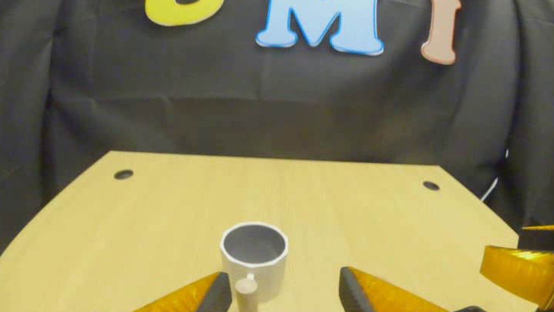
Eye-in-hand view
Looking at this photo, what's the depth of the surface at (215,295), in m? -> approx. 0.099 m
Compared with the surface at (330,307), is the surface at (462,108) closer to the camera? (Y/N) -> N
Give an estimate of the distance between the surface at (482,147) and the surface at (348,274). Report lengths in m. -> approx. 0.787 m
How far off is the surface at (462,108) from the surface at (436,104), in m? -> approx. 0.092 m
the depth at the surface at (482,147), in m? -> approx. 0.584 m
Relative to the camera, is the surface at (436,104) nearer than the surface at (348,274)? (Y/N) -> N
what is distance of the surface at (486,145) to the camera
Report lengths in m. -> approx. 0.574 m
